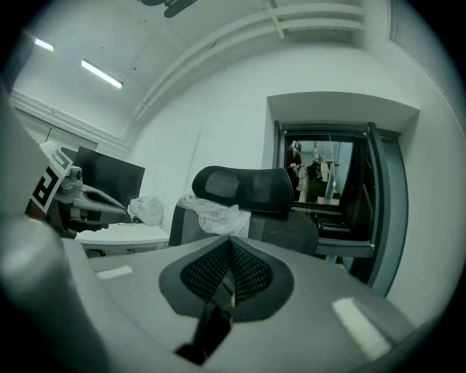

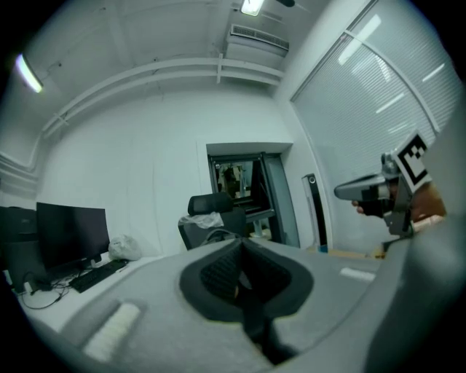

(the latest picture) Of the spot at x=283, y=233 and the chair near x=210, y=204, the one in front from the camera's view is the chair near x=210, y=204.
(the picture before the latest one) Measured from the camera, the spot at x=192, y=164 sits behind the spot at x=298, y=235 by 547 mm.
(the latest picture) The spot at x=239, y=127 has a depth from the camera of 1244 mm.
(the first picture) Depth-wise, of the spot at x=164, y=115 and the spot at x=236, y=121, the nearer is the spot at x=236, y=121.
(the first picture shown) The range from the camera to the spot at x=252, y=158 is 548 mm.
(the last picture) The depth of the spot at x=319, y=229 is 702 mm.
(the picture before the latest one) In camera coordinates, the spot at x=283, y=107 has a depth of 635 mm.
